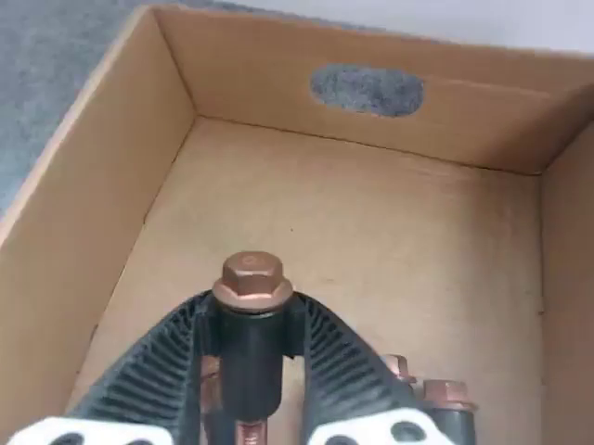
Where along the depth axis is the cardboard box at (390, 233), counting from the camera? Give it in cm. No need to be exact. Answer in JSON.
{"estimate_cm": 22}
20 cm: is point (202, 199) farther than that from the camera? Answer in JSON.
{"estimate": true}
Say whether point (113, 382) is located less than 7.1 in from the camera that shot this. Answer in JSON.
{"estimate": true}
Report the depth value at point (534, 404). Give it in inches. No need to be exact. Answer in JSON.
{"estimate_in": 7}
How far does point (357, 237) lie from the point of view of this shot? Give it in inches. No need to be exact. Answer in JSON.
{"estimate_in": 9}
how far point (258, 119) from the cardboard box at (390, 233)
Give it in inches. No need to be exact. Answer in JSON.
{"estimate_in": 4}
